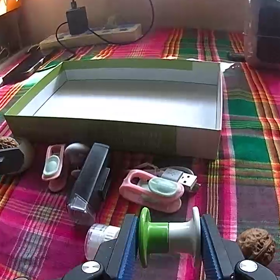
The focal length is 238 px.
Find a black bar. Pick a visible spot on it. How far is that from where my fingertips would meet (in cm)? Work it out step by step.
Where the fingertips would meet: pixel (168, 227), depth ≈ 12.9 cm
Black bar: pixel (91, 179), depth ≈ 17.3 cm
Forward = object depth − fingertip depth = 17.3 − 12.9 = 4.4 cm
Right of the fingertips ≈ -5.8 cm
Down from the fingertips ≈ -2.3 cm
Total distance = √(forward² + right² + down²) = √(4.4² + (-5.8)² + (-2.3)²) = 7.6 cm
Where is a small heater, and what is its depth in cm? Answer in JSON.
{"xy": [278, 32], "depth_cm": 30.7}
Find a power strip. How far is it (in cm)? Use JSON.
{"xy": [92, 38], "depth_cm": 47.6}
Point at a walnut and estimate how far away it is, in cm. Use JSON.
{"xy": [4, 142], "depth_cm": 16.0}
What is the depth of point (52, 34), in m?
0.579
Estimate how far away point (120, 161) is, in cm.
22.0
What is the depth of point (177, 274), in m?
0.146
